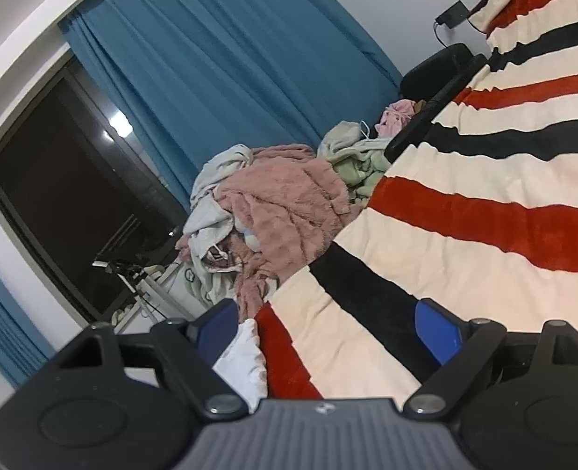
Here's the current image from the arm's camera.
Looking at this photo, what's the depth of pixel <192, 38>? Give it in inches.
approximately 65.5 in

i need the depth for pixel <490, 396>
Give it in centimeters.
approximately 5.3 cm

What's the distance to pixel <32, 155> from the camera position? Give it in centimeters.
approximately 171.2 cm

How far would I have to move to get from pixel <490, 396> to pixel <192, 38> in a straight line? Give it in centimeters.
approximately 205.4 cm

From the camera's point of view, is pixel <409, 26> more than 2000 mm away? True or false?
false

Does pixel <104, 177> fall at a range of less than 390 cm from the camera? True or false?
true

